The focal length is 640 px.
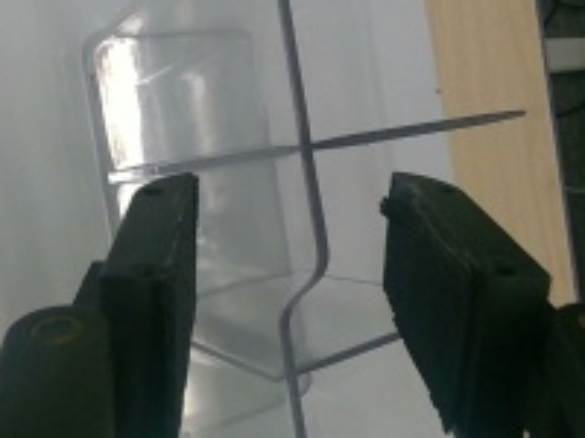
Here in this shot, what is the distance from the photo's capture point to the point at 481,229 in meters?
0.087

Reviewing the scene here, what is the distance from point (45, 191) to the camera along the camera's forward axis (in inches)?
6.73

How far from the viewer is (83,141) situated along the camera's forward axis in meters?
0.177

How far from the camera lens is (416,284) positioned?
9.5 centimetres

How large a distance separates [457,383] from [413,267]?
0.78 inches

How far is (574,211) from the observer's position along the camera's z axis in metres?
1.349

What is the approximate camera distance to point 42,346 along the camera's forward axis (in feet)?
0.211

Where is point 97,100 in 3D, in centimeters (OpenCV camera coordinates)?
(-5.6, -3.4, 17.8)

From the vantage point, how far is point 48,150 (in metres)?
0.171

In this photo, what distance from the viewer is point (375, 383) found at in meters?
0.236

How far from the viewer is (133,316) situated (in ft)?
0.238

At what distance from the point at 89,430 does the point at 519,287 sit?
0.163 feet

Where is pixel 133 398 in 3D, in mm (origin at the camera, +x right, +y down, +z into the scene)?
(-19, 21, 73)

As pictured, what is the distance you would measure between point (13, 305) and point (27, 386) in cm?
11.9

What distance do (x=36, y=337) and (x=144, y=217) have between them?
2.7 centimetres

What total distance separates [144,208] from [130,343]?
0.025 meters

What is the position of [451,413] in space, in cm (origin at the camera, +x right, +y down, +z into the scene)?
(2.0, 2.5, 8.4)
